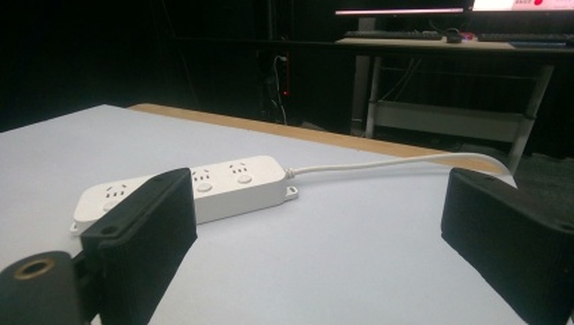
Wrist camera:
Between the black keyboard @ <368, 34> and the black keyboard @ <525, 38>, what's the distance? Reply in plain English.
Roughly 60 cm in a straight line.

